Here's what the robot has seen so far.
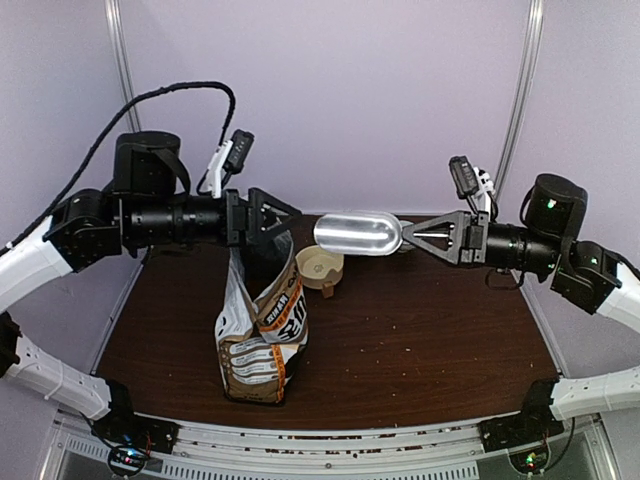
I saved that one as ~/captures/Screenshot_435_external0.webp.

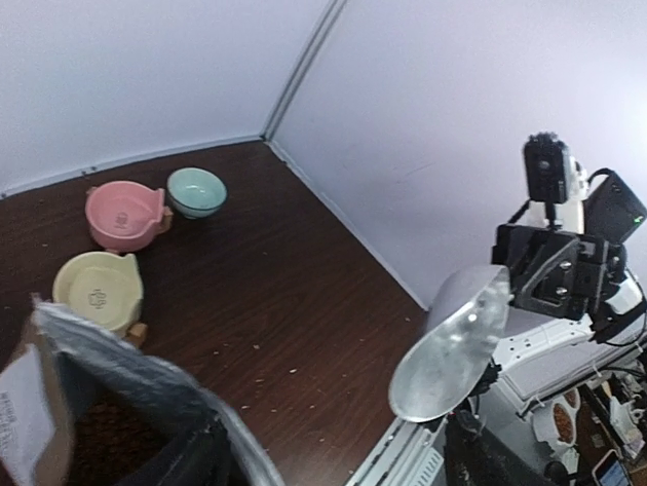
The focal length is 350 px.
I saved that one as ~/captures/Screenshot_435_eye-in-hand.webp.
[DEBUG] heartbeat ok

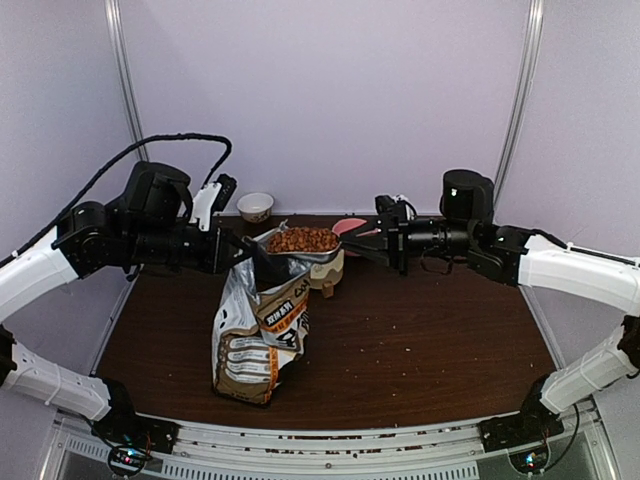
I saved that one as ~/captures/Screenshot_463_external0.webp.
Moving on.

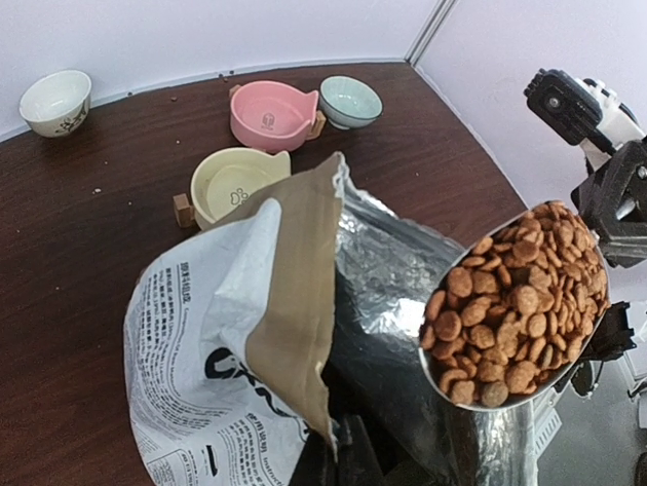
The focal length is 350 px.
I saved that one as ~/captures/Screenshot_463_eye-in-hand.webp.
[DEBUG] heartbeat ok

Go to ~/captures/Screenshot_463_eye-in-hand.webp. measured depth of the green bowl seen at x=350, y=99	0.579 m
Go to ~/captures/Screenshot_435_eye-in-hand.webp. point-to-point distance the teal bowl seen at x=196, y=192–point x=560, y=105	0.719 m
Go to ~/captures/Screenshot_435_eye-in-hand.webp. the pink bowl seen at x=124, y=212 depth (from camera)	0.520 m
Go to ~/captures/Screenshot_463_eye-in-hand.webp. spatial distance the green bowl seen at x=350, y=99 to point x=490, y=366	0.569 m
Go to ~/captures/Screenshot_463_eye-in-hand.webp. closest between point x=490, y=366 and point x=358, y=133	point x=490, y=366
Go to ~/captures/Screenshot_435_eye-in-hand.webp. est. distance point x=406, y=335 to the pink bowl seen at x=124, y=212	0.590 m
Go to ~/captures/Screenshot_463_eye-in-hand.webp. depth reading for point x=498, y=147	0.737 m
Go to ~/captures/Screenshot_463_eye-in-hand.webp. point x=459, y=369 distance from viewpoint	0.094 m
